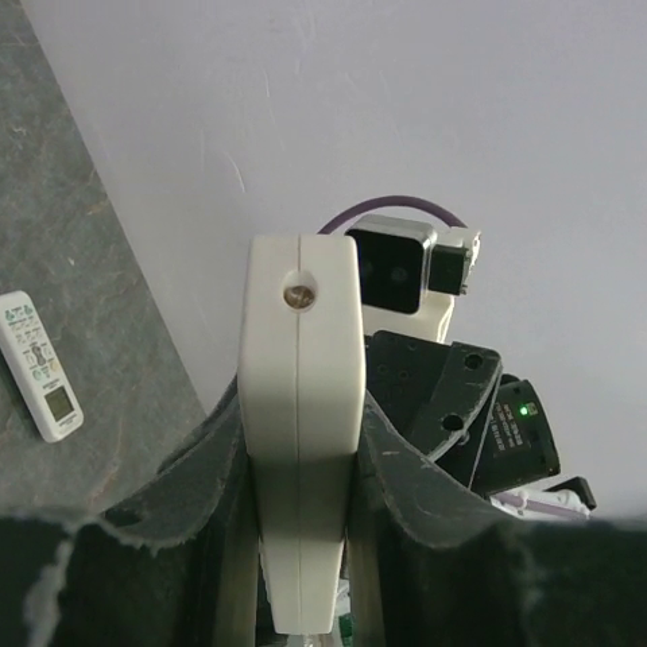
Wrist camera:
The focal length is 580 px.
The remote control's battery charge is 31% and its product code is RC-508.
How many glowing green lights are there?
There is one glowing green light.
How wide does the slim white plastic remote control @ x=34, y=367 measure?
Something like 4.3 centimetres.
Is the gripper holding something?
Yes, it is.
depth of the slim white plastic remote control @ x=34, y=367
49.1 centimetres, roughly.
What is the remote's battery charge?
The remote's battery charge is 31%.
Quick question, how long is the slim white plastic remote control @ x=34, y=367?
Maybe 13.0 centimetres.
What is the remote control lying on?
The remote control is lying on the dark grey mottled surface.
